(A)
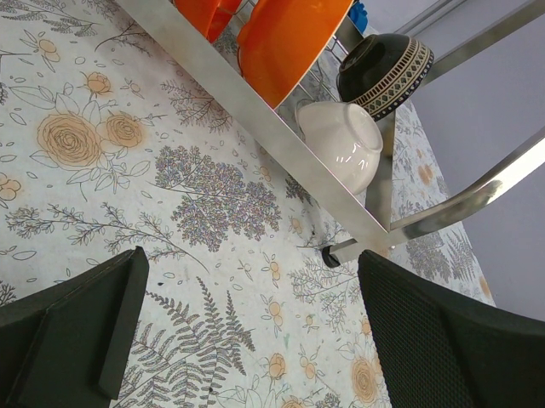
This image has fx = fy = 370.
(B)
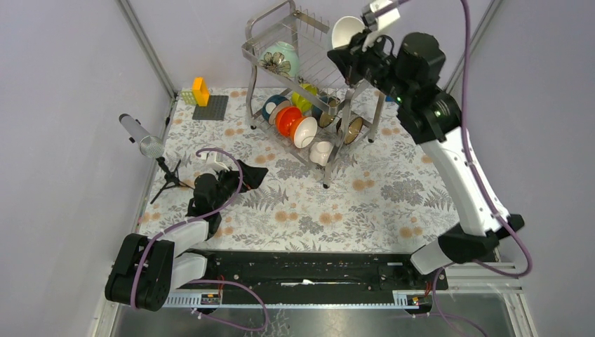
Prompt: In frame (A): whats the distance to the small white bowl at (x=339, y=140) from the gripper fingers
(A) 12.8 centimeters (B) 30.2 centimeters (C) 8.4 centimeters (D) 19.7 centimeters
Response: (D) 19.7 centimeters

